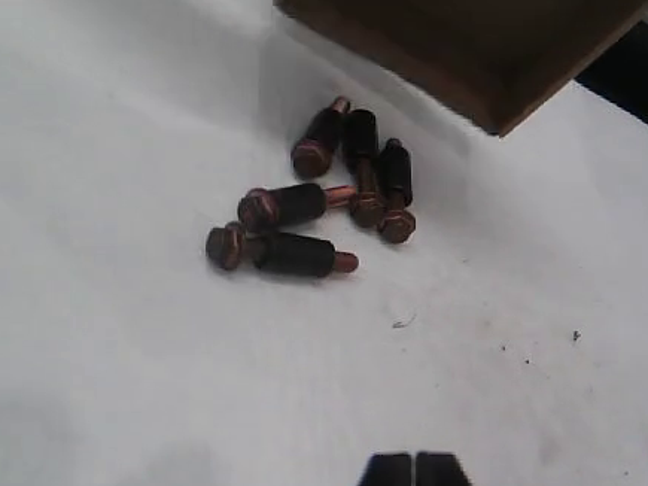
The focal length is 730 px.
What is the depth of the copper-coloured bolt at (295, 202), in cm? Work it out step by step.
Physical size: about 1.7 cm
Edges: (294, 186), (298, 223)
Apparent size = sqrt((298 - 294)^2 + (223 - 186)^2) = 37 px
Distance from the camera = focal length * physical size / apparent size = 730 * 1.7 / 37 = 33.5 cm
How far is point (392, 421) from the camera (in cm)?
32.0
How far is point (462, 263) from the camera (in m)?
0.41
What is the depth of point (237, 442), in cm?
27.0
